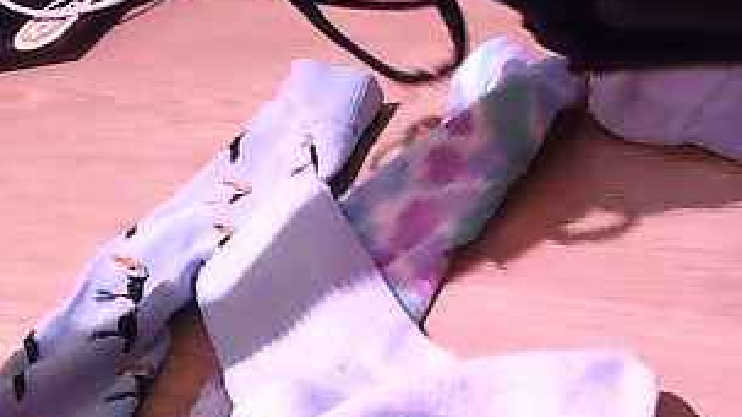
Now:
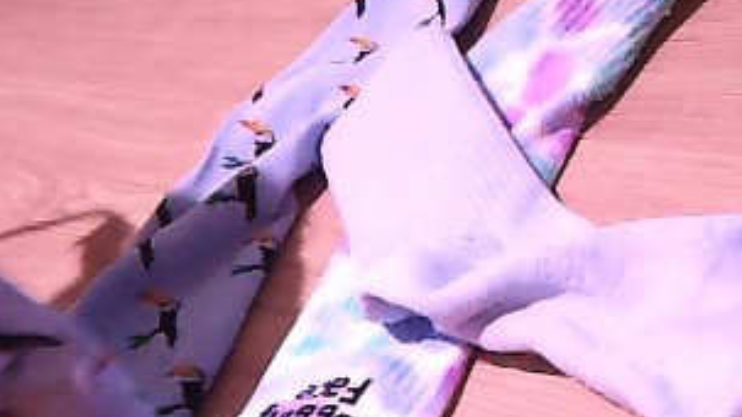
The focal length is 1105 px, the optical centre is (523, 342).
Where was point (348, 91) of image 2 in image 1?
[223, 231]
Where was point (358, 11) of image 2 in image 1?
[232, 156]
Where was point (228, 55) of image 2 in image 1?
[98, 192]
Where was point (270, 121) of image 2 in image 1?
[144, 256]
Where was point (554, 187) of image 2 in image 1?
[422, 324]
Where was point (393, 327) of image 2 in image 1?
out of view
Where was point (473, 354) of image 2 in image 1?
out of view
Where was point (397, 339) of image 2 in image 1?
out of view
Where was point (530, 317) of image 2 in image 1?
out of view
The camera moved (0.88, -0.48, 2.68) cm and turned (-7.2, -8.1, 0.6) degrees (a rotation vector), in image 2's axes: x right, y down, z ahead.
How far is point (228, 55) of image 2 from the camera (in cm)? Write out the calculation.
Match in image 1: (98, 192)
Lens distortion: small
Without the rotation = (98, 192) rotated by (7.2, 8.1, -0.6) degrees = (259, 61)
Disparity in x = 259 - 228 = 31 px
Pixels from centre = 259 - 523 = -264 px
Depth = (focal length × move right - pixels from centre × move ahead) / disparity = (1105 × 0.88 - (-264) × 2.68) / 31 = (972.4 - (-707.52)) / 31 = 1679.92 / 31 = 54.2 cm
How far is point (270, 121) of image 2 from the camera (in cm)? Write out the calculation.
Match in image 1: (144, 256)
Lens distortion: small
Without the rotation = (144, 256) rotated by (7.2, 8.1, -0.6) degrees = (305, 123)
Disparity in x = 305 - 270 = 35 px
Pixels from centre = 305 - 523 = -218 px
Depth = (focal length × move right - pixels from centre × move ahead) / disparity = (1105 × 0.88 - (-218) × 2.68) / 35 = (972.4 - (-584.24)) / 35 = 1556.64 / 35 = 44.5 cm
